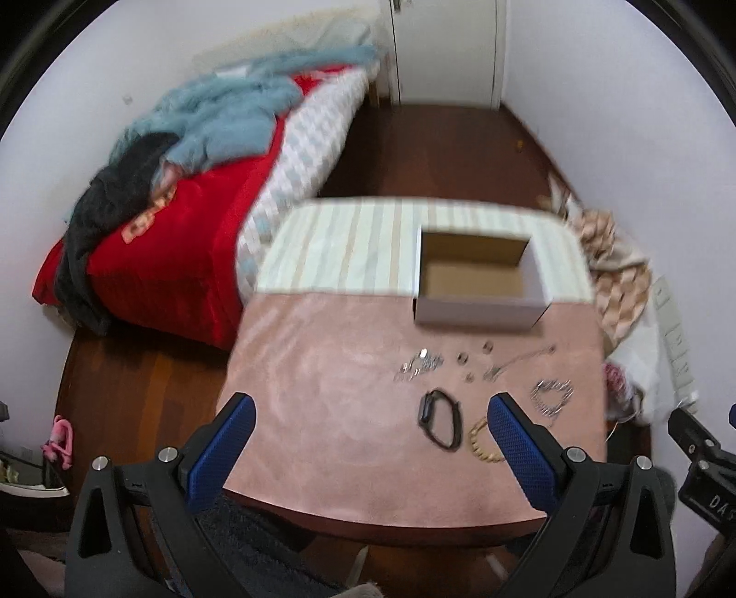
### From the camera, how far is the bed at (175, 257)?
approximately 47.8 centimetres

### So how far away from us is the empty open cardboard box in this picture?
approximately 41.9 centimetres

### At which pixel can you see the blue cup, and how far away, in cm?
can't see any blue cup

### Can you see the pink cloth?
yes

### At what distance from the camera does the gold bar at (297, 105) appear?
not in this picture

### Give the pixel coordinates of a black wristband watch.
(440, 425)

